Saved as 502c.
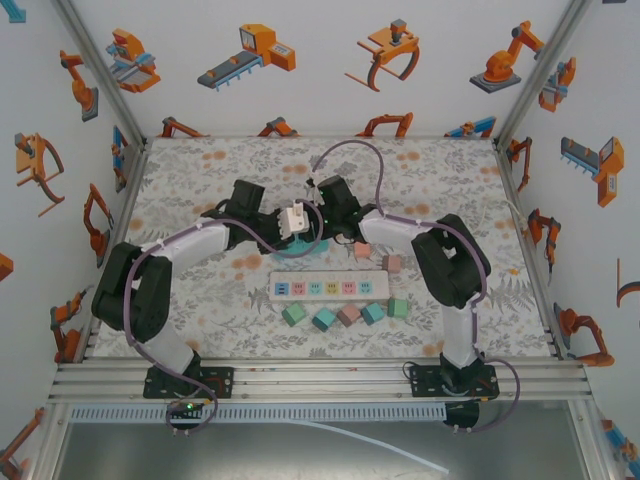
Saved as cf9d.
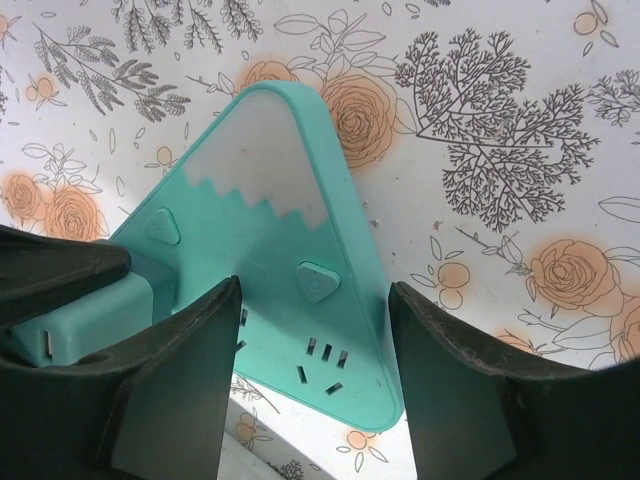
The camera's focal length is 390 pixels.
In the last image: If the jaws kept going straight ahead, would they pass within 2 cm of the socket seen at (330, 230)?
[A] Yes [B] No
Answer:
B
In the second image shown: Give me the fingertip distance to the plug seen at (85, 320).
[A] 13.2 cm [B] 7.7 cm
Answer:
B
